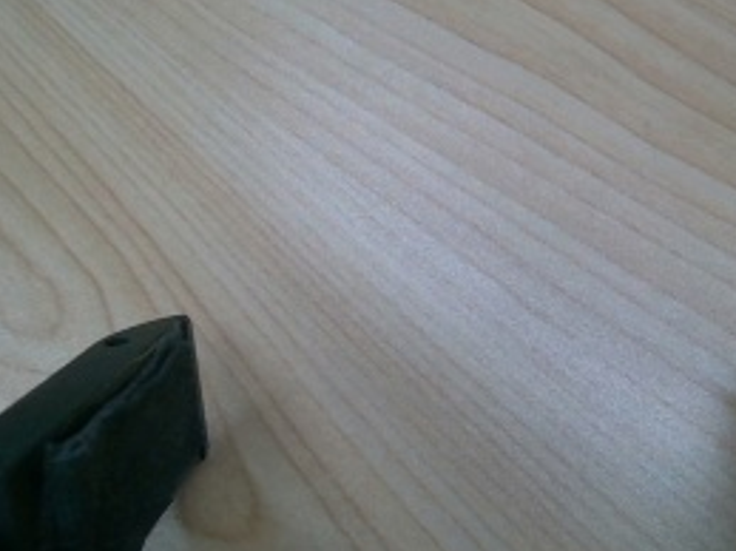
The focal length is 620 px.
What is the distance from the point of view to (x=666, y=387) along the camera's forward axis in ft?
0.308

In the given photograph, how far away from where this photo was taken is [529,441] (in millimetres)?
93

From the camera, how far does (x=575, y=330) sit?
100 mm

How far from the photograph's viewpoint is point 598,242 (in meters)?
0.108

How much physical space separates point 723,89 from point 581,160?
3.7 cm

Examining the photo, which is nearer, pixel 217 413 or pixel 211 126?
pixel 217 413

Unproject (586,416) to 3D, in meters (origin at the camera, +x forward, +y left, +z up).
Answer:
(0.093, -0.035, -0.022)

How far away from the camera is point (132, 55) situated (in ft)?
0.469

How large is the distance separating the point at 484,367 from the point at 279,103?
71 mm

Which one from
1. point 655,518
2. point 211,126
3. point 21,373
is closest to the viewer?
point 655,518

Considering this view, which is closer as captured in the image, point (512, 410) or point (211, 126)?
point (512, 410)

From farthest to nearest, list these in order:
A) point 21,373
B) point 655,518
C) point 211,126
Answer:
point 211,126 > point 21,373 > point 655,518

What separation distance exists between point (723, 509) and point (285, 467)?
6.6 centimetres

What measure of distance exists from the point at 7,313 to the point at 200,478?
48mm

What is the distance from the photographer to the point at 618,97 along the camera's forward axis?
0.123 m

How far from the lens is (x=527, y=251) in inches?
4.28

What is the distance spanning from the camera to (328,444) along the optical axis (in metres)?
0.097

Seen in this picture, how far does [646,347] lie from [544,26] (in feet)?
0.255

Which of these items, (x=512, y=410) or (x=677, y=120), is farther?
(x=677, y=120)

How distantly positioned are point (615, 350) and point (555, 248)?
0.021 m

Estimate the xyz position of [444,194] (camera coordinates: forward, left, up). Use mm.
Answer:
(116, -15, 15)

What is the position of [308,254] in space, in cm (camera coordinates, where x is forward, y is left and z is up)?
(11.4, 1.0, 0.4)

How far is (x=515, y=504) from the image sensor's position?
0.291ft
